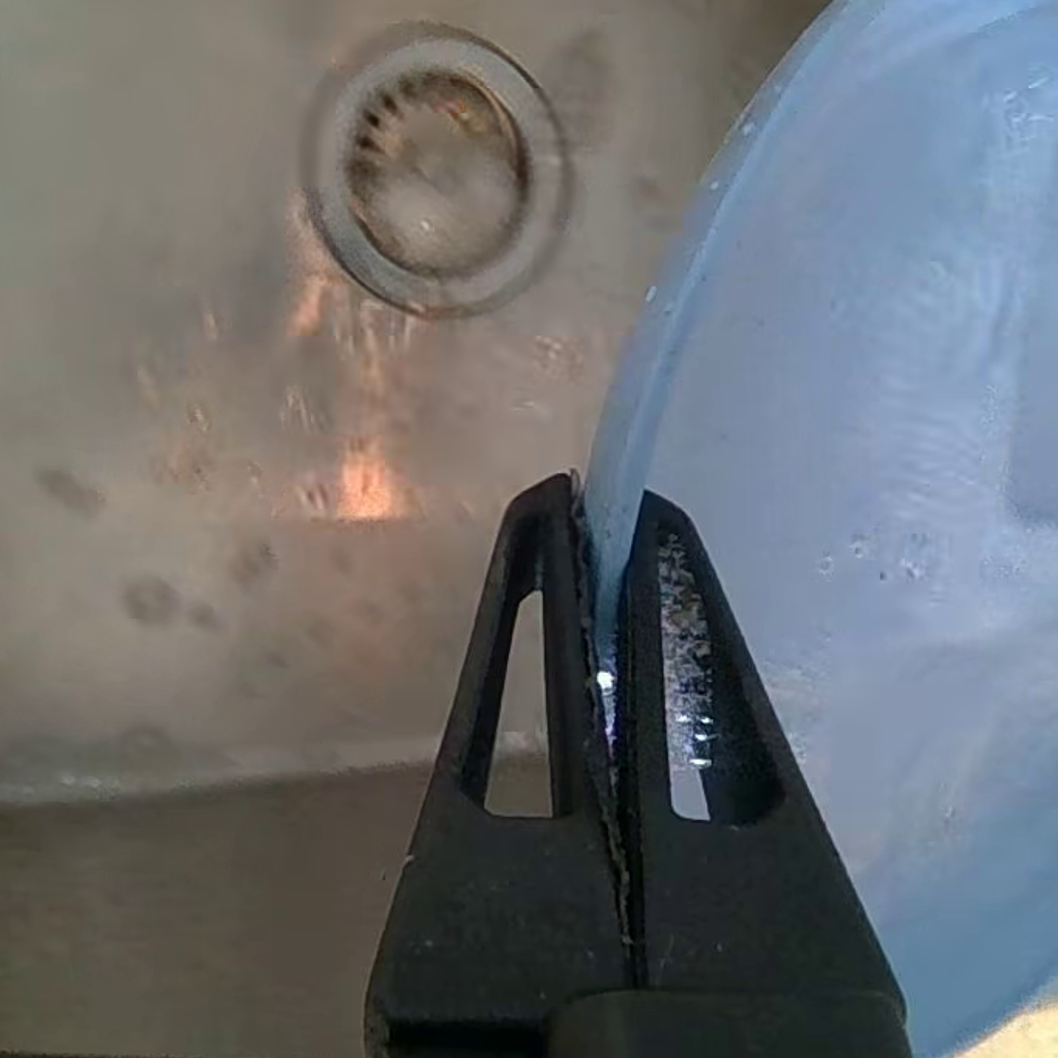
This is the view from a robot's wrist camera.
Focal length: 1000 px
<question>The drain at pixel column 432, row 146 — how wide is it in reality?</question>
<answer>Width-wise, the drain at pixel column 432, row 146 comes in at 12 centimeters.</answer>
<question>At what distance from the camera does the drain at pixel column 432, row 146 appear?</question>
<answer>From the viewpoint of this photo, the drain at pixel column 432, row 146 is 43 centimeters away.</answer>
